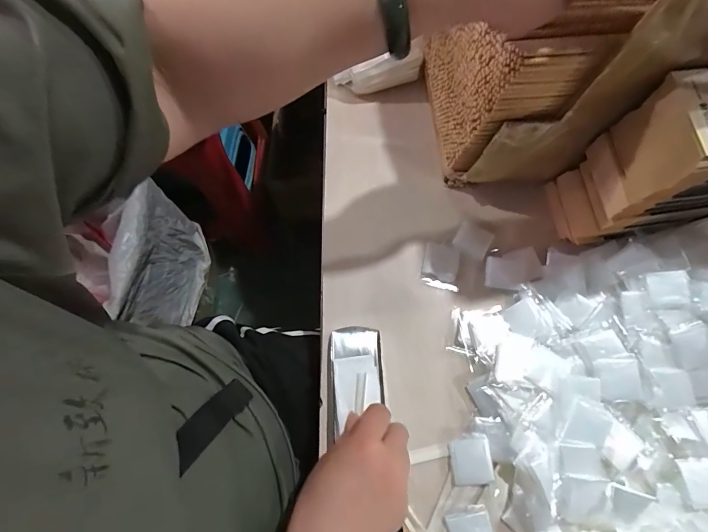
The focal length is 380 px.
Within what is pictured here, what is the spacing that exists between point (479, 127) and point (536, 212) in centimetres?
15.5

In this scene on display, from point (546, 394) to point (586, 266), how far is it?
0.155 meters

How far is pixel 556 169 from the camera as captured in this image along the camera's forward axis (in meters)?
0.432

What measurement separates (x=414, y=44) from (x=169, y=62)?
359 millimetres

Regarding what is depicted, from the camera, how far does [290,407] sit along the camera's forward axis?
1.352 feet

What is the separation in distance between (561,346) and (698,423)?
13.6 centimetres

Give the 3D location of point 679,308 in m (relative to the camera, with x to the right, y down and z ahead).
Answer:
(0.330, 0.043, 0.381)

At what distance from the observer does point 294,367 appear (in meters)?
0.443

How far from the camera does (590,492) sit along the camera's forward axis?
1.114ft

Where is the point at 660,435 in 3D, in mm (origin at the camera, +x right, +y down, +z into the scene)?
(294, 163, 361)

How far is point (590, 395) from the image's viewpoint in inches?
14.45

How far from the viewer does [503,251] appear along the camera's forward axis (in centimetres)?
44.9

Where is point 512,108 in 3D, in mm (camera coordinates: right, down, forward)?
(144, -143, 343)

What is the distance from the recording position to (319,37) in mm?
250

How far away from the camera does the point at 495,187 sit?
47.4cm

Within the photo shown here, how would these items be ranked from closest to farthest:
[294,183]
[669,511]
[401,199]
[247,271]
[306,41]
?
[306,41] < [669,511] < [401,199] < [294,183] < [247,271]

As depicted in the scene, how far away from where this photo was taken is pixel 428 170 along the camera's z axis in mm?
484

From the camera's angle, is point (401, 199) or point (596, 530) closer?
point (596, 530)

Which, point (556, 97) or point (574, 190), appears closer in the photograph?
point (556, 97)

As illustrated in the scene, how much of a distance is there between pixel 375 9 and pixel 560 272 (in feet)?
1.105

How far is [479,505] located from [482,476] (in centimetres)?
2.5

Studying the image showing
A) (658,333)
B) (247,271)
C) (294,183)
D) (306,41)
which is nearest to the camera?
(306,41)

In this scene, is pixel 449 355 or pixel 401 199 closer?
pixel 449 355
